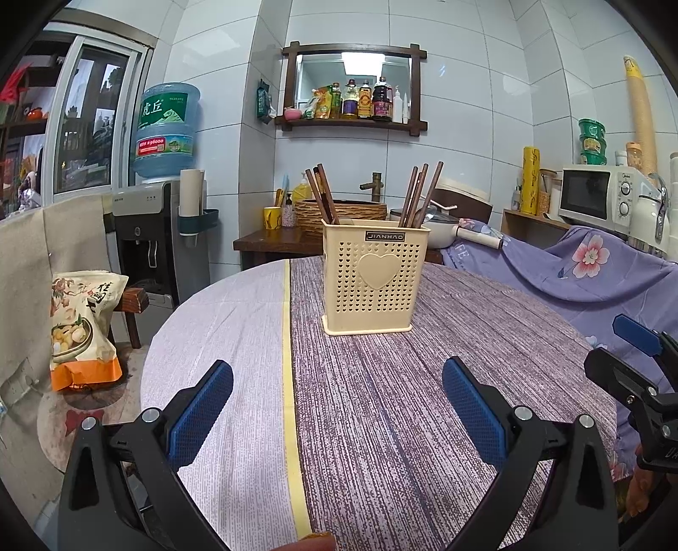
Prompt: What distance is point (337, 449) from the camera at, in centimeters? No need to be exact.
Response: 19 cm

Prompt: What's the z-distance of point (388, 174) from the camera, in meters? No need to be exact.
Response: 1.22 m

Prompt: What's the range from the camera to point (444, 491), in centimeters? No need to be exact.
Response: 14 cm

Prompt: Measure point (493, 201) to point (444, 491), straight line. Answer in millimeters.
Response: 1439 mm

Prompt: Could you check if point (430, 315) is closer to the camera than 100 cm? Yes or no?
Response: yes

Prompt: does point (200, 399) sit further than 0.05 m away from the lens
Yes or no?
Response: yes

